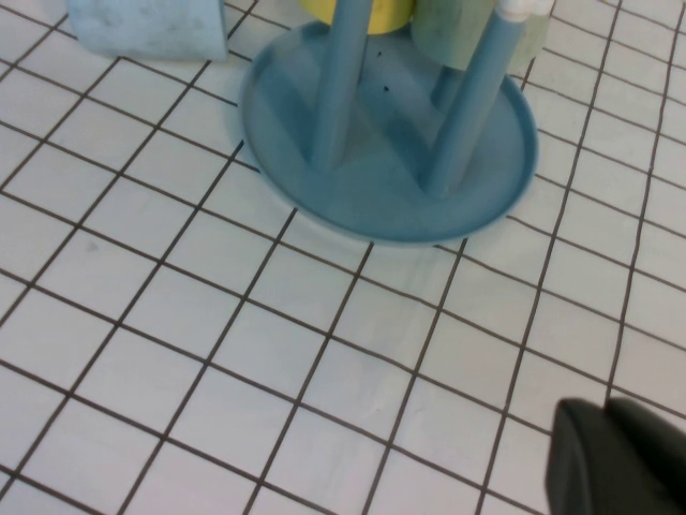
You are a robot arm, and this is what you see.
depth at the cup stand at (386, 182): 39.0 cm
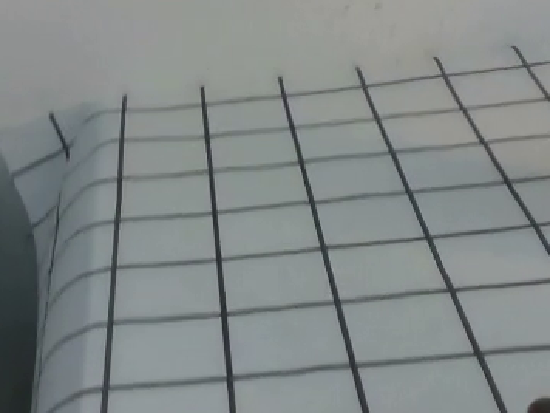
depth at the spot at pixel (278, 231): 47.8 cm
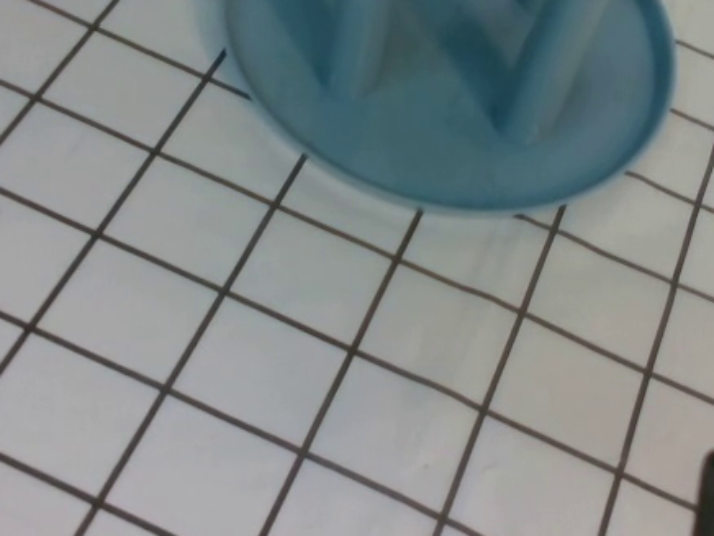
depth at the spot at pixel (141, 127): 36.8 cm
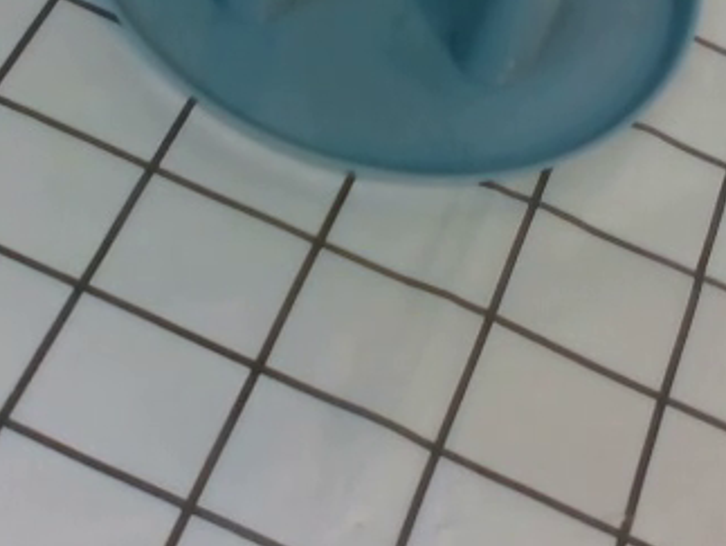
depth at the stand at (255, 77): 37.4 cm
